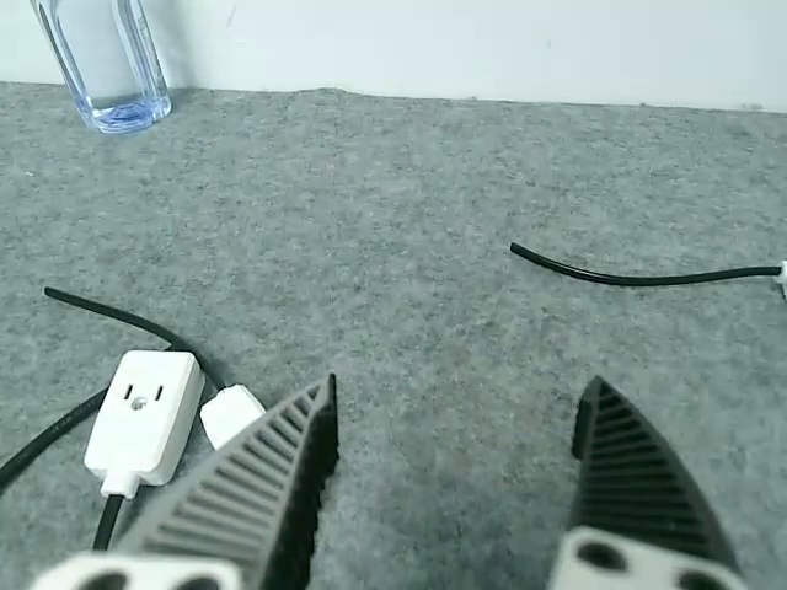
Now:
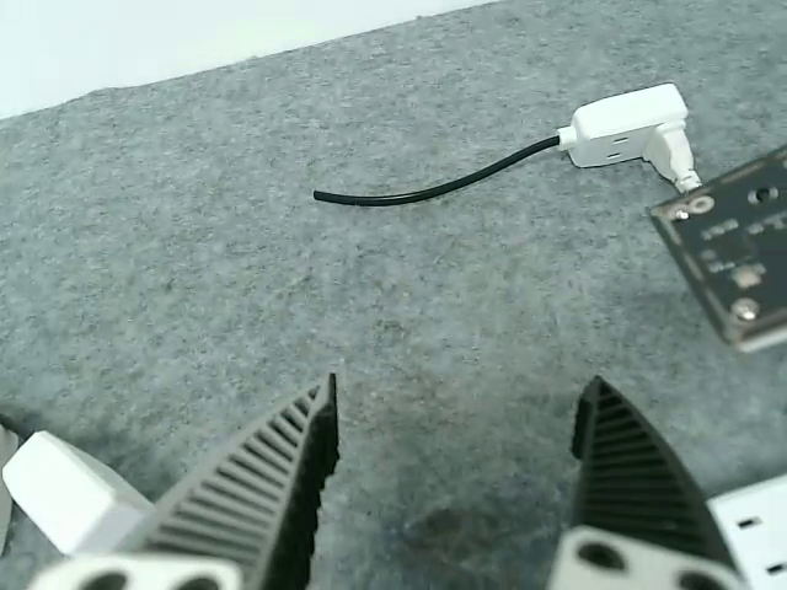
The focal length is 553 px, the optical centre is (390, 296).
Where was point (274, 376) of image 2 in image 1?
[442, 407]
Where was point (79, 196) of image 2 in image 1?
[294, 178]
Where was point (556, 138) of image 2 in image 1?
[776, 269]
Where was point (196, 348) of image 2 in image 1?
[372, 353]
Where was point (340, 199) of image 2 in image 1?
[535, 258]
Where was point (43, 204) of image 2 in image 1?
[262, 176]
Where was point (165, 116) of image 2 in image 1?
[382, 129]
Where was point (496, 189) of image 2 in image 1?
[696, 298]
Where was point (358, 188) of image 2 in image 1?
[553, 253]
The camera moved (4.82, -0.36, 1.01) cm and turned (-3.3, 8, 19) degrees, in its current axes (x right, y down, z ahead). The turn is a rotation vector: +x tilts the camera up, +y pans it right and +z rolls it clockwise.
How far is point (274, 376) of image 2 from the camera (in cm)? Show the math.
In image 1: (442, 407)
Lens distortion: small
With the camera's turn undone = (442, 407) rotated by (3.3, -8, -19) degrees = (393, 364)
Parallax in x = 393 − 274 = 119 px
Pixels from centre = 393 − 390 = 3 px
Depth = (focal length × move right − pixels from centre × move ahead) / parallax = (553 × 4.82 − 3 × 1.01) / 119 = (2665.46 − 3.03) / 119 = 2662.43 / 119 = 22.4 cm
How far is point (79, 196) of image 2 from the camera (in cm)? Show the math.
In image 1: (294, 178)
Lens distortion: small
With the camera's turn undone = (294, 178) rotated by (3.3, -8, -19) degrees = (171, 192)
Parallax in x = 171 − 79 = 92 px
Pixels from centre = 171 − 390 = -219 px
Depth = (focal length × move right − pixels from centre × move ahead) / parallax = (553 × 4.82 − (-219) × 1.01) / 92 = (2665.46 − (-221.19)) / 92 = 2886.65 / 92 = 31.4 cm
